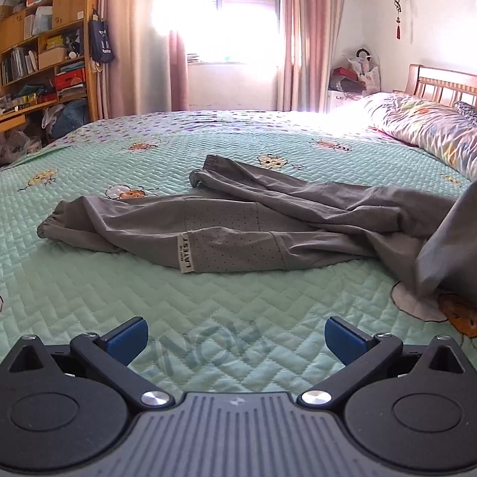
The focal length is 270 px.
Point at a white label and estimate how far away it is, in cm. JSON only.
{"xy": [185, 260], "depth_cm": 26.9}
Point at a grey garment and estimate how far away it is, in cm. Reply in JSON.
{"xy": [248, 217], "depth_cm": 33.8}
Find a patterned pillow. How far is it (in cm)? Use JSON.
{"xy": [428, 124], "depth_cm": 82.6}
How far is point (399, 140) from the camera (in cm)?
106.2
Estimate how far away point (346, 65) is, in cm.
197.8
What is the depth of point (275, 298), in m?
0.245
